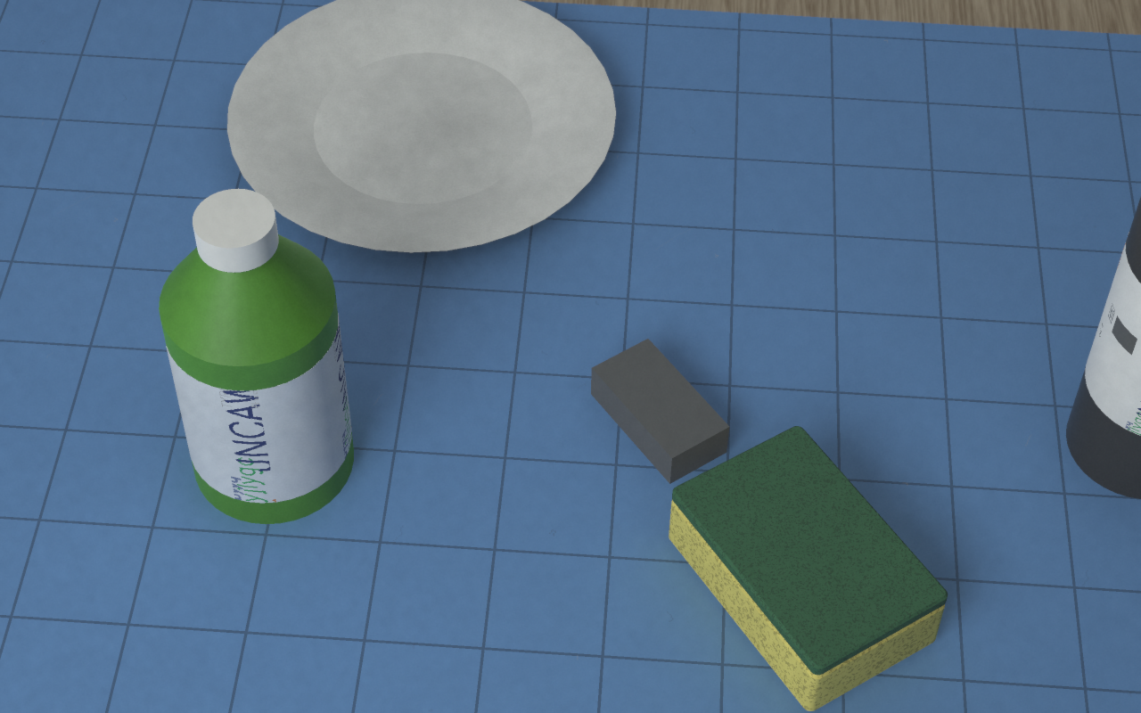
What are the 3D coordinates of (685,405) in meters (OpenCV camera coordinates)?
(0.048, 0.020, 0.847)

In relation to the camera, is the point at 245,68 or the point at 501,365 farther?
the point at 245,68

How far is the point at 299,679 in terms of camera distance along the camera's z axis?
781 millimetres

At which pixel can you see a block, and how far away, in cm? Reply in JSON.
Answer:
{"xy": [660, 410], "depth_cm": 84.5}

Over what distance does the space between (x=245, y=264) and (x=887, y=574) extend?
270 mm

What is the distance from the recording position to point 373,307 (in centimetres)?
90.4

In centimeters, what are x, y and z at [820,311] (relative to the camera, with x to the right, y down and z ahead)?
(11.2, -2.0, 90.5)

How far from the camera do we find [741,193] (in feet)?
3.123

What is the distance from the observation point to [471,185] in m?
0.947

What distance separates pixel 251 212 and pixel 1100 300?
39.6cm

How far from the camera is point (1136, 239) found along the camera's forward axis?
29.86 inches

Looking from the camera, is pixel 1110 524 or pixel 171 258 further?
pixel 171 258

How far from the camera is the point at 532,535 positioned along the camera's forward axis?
2.708ft

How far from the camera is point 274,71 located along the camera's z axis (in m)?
0.984

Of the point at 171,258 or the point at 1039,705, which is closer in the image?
the point at 1039,705

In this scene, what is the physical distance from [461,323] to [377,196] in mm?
85

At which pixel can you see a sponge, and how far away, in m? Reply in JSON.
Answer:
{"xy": [806, 567], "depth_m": 0.776}

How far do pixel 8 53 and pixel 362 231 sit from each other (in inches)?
8.99

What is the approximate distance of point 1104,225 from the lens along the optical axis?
94.1cm
